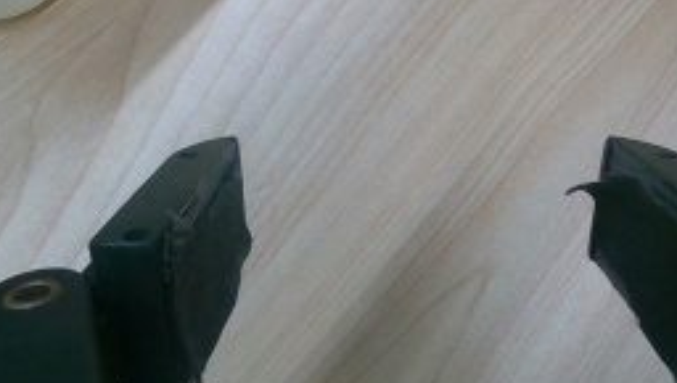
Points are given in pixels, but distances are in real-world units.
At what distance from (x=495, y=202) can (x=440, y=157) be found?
0.021 metres

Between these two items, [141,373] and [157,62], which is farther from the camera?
[157,62]

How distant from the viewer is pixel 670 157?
93 millimetres

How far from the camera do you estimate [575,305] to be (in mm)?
153

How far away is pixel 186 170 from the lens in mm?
94

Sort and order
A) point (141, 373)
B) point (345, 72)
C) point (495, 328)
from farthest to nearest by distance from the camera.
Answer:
point (345, 72) > point (495, 328) > point (141, 373)

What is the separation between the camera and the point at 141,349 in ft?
0.253

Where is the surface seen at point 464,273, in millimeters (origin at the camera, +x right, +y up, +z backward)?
(35, -23, -157)

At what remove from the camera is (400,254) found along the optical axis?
0.523 feet

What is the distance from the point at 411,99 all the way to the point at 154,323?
0.375 ft

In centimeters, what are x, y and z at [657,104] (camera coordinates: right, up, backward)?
(9.6, 2.6, -16.6)

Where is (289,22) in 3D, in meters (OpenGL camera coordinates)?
(-0.015, 0.053, -0.179)

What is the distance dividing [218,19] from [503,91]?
0.297 feet

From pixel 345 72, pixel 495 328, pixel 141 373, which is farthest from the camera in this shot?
pixel 345 72

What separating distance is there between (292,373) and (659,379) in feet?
0.321

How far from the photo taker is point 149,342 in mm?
77

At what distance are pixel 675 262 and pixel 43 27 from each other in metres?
0.183

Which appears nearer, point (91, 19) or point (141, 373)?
point (141, 373)

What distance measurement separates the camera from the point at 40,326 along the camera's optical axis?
0.068 meters

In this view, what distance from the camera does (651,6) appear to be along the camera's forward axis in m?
0.174

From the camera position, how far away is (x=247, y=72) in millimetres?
175

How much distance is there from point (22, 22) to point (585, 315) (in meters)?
0.188
